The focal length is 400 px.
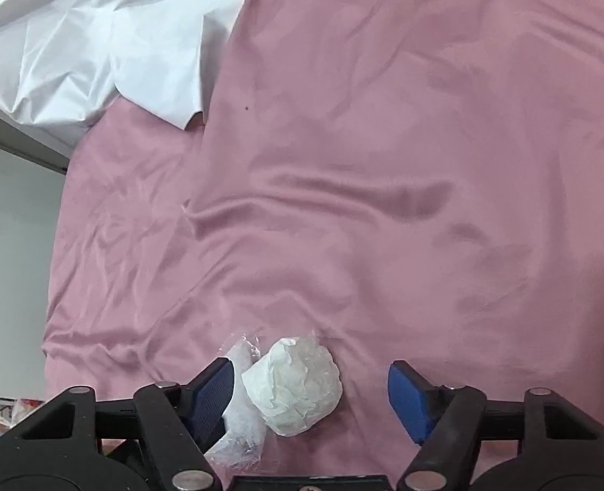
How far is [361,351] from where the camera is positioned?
0.572 ft

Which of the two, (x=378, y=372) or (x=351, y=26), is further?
(x=351, y=26)

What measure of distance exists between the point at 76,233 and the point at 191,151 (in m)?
0.245

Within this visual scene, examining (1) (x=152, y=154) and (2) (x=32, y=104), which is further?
(2) (x=32, y=104)

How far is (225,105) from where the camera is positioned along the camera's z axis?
0.301 meters

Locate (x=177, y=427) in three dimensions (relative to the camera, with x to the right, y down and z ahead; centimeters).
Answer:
(-2.6, 3.7, 7.2)

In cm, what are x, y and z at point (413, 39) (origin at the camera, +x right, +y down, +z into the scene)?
(6.6, -12.4, 20.7)

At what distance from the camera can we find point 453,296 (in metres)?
0.157

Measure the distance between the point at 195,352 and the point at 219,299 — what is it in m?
0.041

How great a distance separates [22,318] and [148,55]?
118.5cm

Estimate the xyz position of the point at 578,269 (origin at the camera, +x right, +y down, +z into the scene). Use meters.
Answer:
(0.106, 0.007, 0.126)

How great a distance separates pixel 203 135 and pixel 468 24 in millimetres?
210

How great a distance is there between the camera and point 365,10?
0.239m

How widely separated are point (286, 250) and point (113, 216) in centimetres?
25.7

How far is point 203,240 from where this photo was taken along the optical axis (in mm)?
281

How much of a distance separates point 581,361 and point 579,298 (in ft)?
0.079

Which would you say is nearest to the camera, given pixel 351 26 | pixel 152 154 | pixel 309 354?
pixel 309 354

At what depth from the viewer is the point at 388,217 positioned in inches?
7.40

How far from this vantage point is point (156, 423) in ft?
0.238

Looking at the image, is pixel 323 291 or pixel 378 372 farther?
pixel 323 291

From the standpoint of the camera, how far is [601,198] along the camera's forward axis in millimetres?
129

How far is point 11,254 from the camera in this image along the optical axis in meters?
1.167

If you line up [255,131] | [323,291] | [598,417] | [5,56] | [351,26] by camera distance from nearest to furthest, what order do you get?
[598,417] → [323,291] → [351,26] → [255,131] → [5,56]
